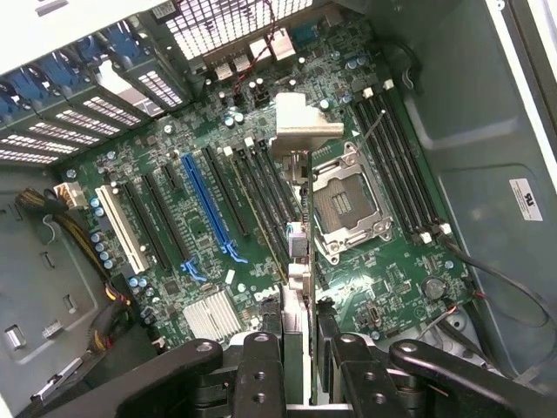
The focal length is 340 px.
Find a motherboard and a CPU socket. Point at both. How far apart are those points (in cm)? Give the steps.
Motherboard: at (192, 204), depth ≈ 32.3 cm
CPU socket: at (351, 209), depth ≈ 32.6 cm
Difference across the image ≈ 15.0 cm
Depth difference = 32.6 − 32.3 = 0.3 cm
Distance = √(difference across the image² + depth difference²) = √(15.0² + 0.3²) = 15.0 cm
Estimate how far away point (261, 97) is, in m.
0.313
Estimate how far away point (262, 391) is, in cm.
8.3
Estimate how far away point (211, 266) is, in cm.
32.8
